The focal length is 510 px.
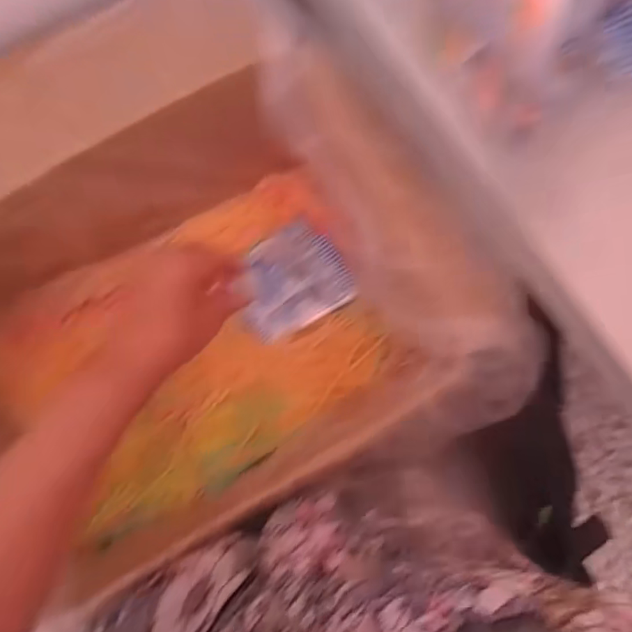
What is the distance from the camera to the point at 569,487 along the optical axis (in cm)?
41.6

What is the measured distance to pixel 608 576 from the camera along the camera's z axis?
91.4cm

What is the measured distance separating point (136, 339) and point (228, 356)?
225mm

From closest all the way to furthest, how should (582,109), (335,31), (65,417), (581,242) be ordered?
(65,417) → (335,31) → (582,109) → (581,242)

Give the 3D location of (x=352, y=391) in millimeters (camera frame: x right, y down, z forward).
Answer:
(40, 78, 502)

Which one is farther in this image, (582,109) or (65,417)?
(582,109)

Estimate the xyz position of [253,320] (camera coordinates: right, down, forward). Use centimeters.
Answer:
(-6.0, 0.7, 52.3)

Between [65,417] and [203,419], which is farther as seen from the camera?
[203,419]

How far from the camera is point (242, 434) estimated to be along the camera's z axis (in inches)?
20.78

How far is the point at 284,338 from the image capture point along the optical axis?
1.712 feet

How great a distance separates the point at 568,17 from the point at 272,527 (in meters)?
0.329

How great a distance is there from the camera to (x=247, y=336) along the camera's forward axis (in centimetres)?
52.8

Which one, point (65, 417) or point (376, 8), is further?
point (376, 8)

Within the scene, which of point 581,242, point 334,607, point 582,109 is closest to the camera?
point 334,607

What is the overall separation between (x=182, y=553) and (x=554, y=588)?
0.228m

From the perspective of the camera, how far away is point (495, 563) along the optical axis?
318 mm

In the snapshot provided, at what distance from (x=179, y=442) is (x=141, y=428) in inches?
1.51

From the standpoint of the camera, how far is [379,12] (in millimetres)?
378

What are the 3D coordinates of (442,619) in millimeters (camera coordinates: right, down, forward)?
(61, 144, 228)

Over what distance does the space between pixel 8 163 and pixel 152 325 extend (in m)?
0.212

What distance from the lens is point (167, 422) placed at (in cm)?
52.1

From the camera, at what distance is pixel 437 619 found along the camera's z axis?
9.01 inches

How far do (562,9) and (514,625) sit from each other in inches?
11.26
